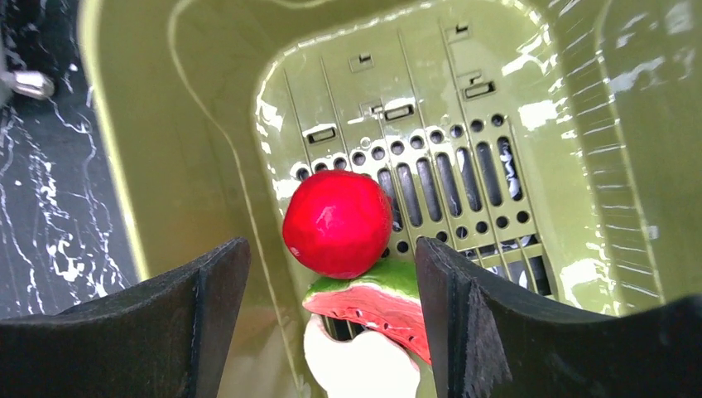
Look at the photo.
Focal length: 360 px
Q: 10 centimeters of clearance, enough for the red round fruit at pixel (338,222)?
1. Yes
2. No
A: 1. Yes
Q: Give me the depth of the red round fruit at pixel (338,222).
1. 21.9 centimeters
2. 11.5 centimeters
A: 1. 21.9 centimeters
Q: How much distance separates the camera from the olive-green bin at pixel (207,124)?
1. 48.5 centimeters
2. 22.6 centimeters
A: 2. 22.6 centimeters
Q: need distance the olive-green bin at pixel (207,124) to the red round fruit at pixel (338,222)
1. 21.3 centimeters
2. 10.4 centimeters
A: 2. 10.4 centimeters
